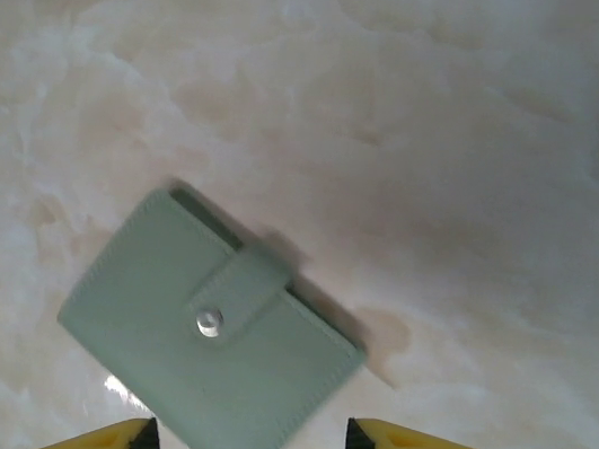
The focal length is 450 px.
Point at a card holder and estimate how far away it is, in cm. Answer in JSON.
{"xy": [211, 346], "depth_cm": 18.7}
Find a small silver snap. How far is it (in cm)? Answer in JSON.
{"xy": [210, 323], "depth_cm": 18.3}
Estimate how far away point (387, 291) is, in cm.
17.2
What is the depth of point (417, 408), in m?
0.171
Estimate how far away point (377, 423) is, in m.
0.086
